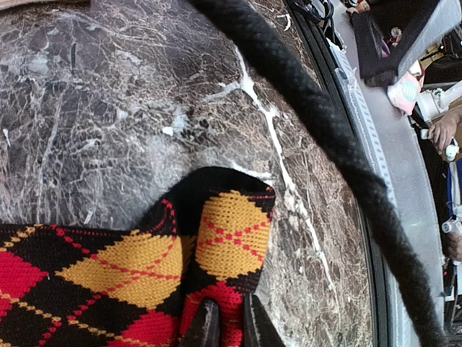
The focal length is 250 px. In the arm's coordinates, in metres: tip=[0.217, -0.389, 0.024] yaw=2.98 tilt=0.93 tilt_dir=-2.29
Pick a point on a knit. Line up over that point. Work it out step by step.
Knit: at (79, 287)
Going straight down, the gripper lands at: (209, 300)
Offset right in the picture ≈ -0.058 m
Offset up in the picture ≈ 0.008 m
Picture right, in the arm's axes = (cos(yaw), sin(yaw)) = (cos(2.98), sin(2.98)) = (-0.987, 0.161)
Picture up, in the arm's axes = (-sin(yaw), cos(yaw)) = (-0.161, -0.987)
Move = offset right × picture right + offset up × picture up = -0.058 × (-0.987, 0.161) + 0.008 × (-0.161, -0.987) = (0.056, -0.017) m
Target = tip + move = (0.217, -0.389) + (0.056, -0.017) = (0.273, -0.406) m
Distance to move = √(0.056² + (-0.017)²) = 0.059 m
Lined up already (within 0.02 m)? 0.059 ≥ 0.02, so no
